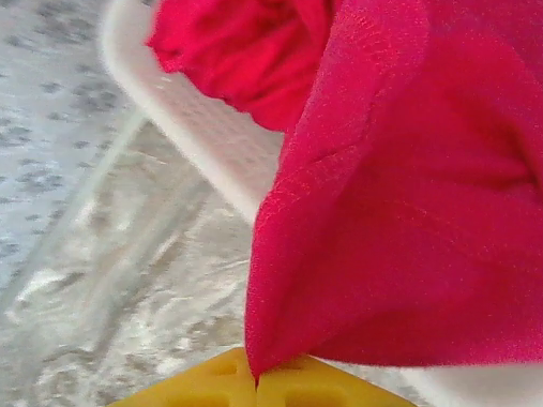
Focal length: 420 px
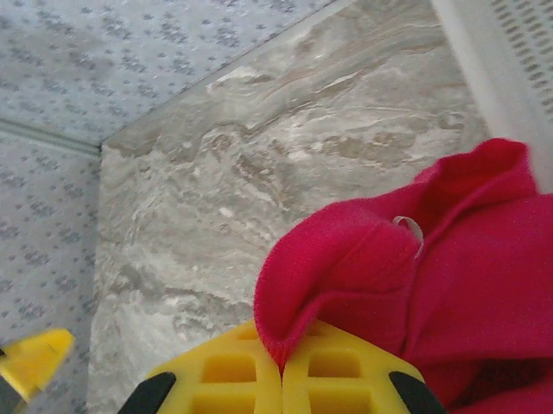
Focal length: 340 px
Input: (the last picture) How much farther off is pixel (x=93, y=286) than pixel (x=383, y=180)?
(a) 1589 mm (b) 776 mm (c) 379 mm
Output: (c)
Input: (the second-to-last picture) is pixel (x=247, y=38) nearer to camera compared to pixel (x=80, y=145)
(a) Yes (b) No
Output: (a)
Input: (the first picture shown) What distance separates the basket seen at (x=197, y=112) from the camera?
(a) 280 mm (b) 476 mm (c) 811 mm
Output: (a)
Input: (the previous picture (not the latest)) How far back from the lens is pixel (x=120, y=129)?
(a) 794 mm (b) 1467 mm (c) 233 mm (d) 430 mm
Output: (d)
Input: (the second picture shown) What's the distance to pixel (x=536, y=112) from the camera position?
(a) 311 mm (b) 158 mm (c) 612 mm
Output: (a)
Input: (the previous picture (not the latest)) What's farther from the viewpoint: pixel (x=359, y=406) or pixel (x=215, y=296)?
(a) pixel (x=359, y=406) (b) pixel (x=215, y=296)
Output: (b)
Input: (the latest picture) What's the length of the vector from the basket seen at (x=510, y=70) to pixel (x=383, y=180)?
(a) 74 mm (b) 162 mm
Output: (b)
